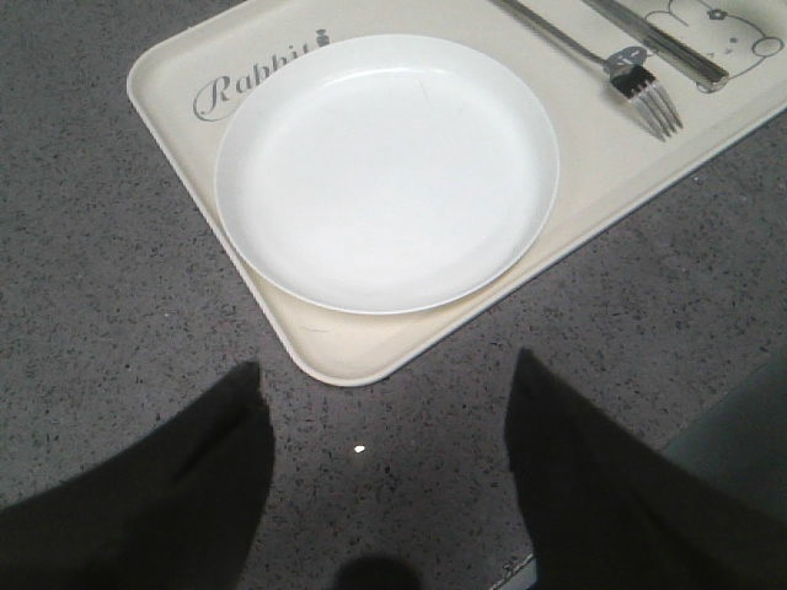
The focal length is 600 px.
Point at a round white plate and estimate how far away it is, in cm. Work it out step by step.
Location: (386, 169)
Edge pixels: (217, 173), (557, 173)
Span in the image = 557 - 217 = 340 px
Real span ~ 18.0 cm
Depth = focal length * real span / span in the image = 600 * 18.0 / 340 = 31.8 cm
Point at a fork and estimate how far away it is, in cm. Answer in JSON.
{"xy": [632, 80], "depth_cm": 34.3}
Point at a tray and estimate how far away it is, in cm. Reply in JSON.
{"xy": [189, 82], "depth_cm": 38.3}
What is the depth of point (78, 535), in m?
0.064
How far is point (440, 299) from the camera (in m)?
0.291
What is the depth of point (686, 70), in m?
0.357
